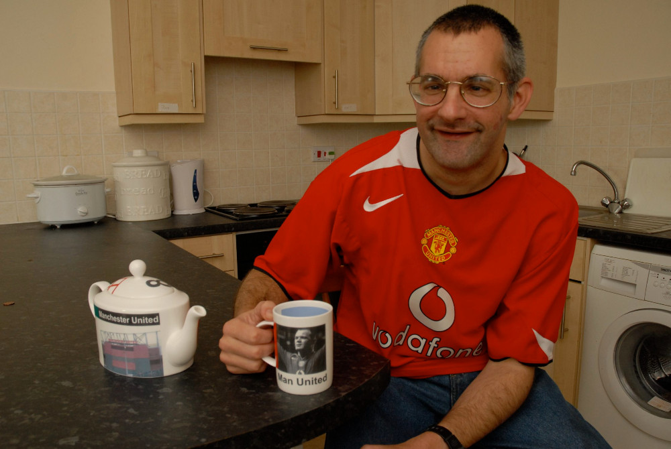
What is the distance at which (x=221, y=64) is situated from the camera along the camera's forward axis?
2826 mm

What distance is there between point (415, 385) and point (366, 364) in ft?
1.54

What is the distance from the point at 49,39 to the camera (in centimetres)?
245

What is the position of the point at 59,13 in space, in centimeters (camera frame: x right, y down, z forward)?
(-126, -96, 245)

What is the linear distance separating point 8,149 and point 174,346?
2116 mm

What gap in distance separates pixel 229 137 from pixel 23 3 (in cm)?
109

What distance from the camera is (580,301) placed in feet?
7.45

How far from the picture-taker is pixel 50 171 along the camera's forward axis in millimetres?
2498

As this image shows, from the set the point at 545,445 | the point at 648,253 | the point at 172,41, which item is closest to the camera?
the point at 545,445

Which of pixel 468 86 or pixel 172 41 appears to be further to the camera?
pixel 172 41

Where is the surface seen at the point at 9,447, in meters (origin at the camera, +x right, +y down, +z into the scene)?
(-0.37, 0.25, 0.60)

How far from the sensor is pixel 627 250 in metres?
2.08

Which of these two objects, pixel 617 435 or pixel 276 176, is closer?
pixel 617 435

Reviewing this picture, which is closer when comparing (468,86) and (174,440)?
(174,440)

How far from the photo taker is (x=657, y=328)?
6.53 feet

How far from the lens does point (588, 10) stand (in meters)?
2.88

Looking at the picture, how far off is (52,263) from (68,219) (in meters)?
0.75

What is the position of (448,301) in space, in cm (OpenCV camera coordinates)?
(25, 17, 120)

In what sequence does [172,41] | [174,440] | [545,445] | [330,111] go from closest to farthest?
[174,440]
[545,445]
[172,41]
[330,111]

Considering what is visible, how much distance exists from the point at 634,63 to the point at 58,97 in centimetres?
276

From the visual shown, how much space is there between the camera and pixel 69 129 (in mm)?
2518

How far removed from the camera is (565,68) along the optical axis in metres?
3.01

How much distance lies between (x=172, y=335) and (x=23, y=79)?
218 cm
